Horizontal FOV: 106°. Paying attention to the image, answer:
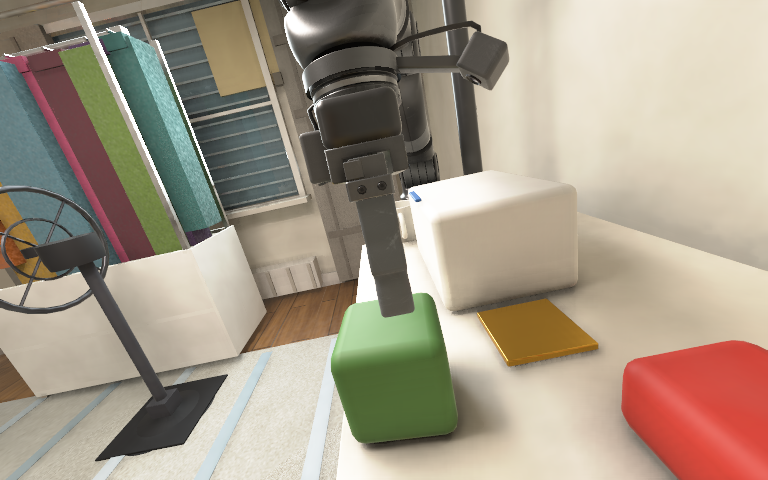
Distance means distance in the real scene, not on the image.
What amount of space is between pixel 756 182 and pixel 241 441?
1701 millimetres

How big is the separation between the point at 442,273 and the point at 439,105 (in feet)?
5.92

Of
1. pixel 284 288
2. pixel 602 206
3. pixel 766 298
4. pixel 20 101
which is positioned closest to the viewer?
pixel 766 298

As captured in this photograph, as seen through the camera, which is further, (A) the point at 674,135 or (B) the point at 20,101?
(B) the point at 20,101

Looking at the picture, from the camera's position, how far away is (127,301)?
1691 millimetres

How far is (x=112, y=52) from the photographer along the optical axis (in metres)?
1.46

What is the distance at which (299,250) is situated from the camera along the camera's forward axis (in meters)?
2.59

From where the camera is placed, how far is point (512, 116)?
980 mm

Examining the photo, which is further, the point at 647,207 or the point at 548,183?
the point at 647,207

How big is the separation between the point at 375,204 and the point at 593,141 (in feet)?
2.31

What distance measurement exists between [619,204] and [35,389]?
10.315 feet

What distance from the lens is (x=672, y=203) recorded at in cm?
49.8

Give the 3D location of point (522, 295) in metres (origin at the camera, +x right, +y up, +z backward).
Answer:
(0.182, -0.073, -0.384)

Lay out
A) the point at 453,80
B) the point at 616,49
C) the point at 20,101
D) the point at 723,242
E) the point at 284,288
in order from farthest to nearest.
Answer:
1. the point at 284,288
2. the point at 20,101
3. the point at 453,80
4. the point at 616,49
5. the point at 723,242

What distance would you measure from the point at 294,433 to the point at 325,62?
4.787 ft

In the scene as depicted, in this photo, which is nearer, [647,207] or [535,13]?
[647,207]

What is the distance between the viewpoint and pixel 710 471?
0.490 feet

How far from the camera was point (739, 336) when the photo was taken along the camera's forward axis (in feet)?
0.87

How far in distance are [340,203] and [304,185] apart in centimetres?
33.9

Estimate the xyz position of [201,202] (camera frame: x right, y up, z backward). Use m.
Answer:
(-1.090, 0.224, -1.743)

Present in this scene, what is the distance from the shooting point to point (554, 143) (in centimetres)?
78.5

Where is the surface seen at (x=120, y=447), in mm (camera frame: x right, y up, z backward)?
(-1228, -967, -1360)

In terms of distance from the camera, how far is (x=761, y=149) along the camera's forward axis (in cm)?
36.9
